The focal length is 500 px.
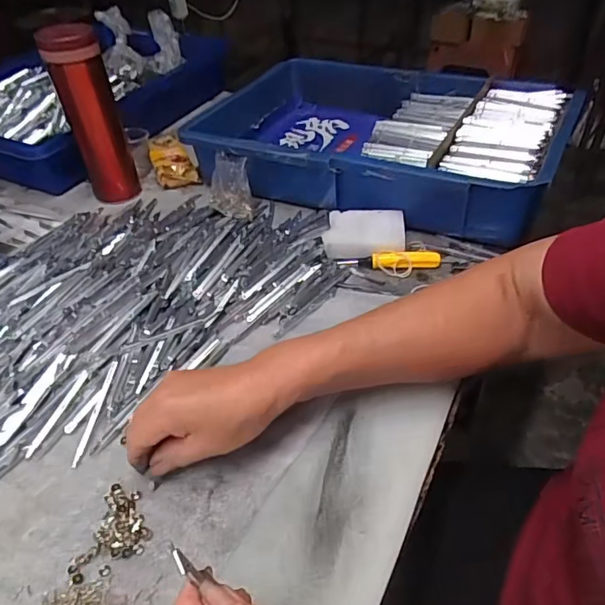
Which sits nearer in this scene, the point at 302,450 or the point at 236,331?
the point at 302,450

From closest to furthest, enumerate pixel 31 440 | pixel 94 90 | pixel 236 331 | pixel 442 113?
pixel 31 440 < pixel 236 331 < pixel 94 90 < pixel 442 113

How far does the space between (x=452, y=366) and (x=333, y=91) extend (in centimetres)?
55.5

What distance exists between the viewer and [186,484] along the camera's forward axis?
34.9 centimetres

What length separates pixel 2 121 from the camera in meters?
0.698

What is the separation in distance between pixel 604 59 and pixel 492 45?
0.403m

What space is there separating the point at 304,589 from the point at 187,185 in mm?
525

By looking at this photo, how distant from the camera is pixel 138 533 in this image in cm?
32.2

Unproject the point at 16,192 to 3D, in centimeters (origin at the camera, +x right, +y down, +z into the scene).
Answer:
(-37.1, -14.0, 68.9)

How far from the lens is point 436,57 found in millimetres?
1513

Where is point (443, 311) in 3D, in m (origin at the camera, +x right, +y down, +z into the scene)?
(0.096, 0.007, 0.341)

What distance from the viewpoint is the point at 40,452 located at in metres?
0.378

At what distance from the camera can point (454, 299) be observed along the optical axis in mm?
342

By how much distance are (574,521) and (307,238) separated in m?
0.372

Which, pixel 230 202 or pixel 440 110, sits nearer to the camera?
pixel 230 202

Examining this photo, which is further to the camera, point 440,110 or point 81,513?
point 440,110

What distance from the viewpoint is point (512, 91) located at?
643 mm

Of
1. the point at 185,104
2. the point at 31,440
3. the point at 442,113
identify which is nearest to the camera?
the point at 31,440

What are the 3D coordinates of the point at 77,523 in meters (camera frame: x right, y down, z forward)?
(-0.153, 0.151, 0.335)

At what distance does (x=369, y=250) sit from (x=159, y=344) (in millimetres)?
231

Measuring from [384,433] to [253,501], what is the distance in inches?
4.23

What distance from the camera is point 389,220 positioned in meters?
0.546

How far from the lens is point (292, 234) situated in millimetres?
553
